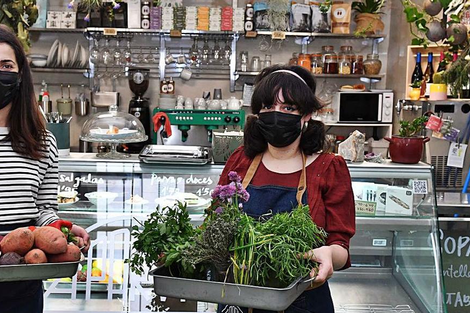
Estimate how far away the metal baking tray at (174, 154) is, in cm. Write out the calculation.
Opposite edges: (139, 153), (210, 156)
True size ≈ 34.2 cm
Size in the image = √((210 - 139)² + (156 - 153)²) = 71 px
Focal length ≈ 620 px
Depth = focal length · true size / size in the image = 620 · 34.2 / 71 = 298.6 cm
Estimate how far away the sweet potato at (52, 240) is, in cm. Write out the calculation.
Opposite edges: (34, 240), (67, 240)
True size ≈ 9.4 cm
Size in the image = 67 - 34 = 33 px
Depth = focal length · true size / size in the image = 620 · 9.4 / 33 = 176.6 cm
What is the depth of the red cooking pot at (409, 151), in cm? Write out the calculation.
Opposite edges: (384, 138), (428, 140)
True size ≈ 21.3 cm
Size in the image = √((428 - 384)² + (140 - 138)²) = 44 px
Depth = focal length · true size / size in the image = 620 · 21.3 / 44 = 300.1 cm
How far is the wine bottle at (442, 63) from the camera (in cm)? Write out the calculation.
Opposite edges: (443, 52), (439, 72)
True size ≈ 17.4 cm
Size in the image = √((443 - 439)² + (72 - 52)²) = 20 px
Depth = focal length · true size / size in the image = 620 · 17.4 / 20 = 539.4 cm
